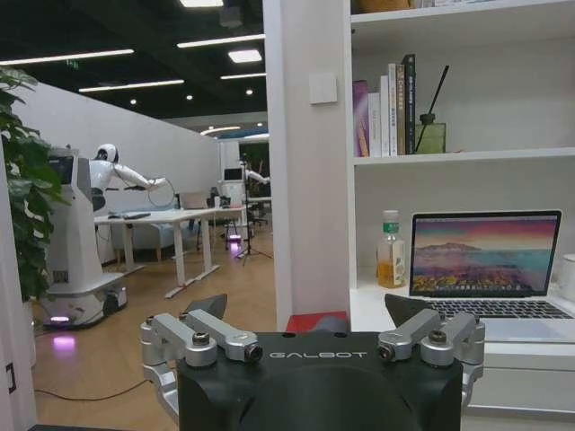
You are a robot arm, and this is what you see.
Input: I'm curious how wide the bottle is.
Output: 66 mm
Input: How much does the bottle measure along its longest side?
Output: 201 mm
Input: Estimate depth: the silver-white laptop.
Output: 776 mm
